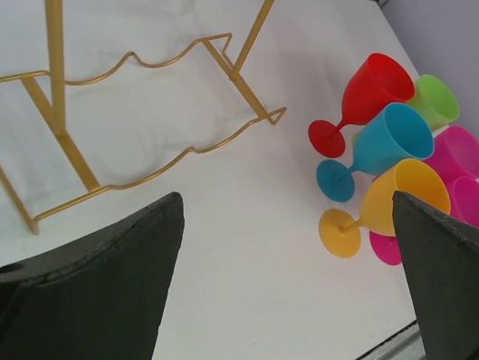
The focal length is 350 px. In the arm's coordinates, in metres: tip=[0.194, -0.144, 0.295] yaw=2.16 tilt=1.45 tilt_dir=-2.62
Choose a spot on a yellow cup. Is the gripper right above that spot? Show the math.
Yellow cup: pixel (413, 177)
Spot straight below the gripper: (159, 304)
Gap right in the image ≈ 0.249 m
Gap up in the image ≈ 0.143 m
Image right, in the arm's axes = (cos(yaw), sin(yaw)) = (cos(2.16), sin(2.16)) = (-0.556, 0.831)
Image up, in the arm's axes = (-sin(yaw), cos(yaw)) = (-0.831, -0.556)
Move = gap right × image right + gap up × image up = 0.249 × (-0.556, 0.831) + 0.143 × (-0.831, -0.556) = (-0.257, 0.127) m
Target = tip + move = (0.194, -0.144) + (-0.257, 0.127) = (-0.063, -0.017) m
Distance to move = √((-0.257)² + 0.127²) = 0.287 m
Lined up (within 0.02 m)? 0.287 ≥ 0.02, so no
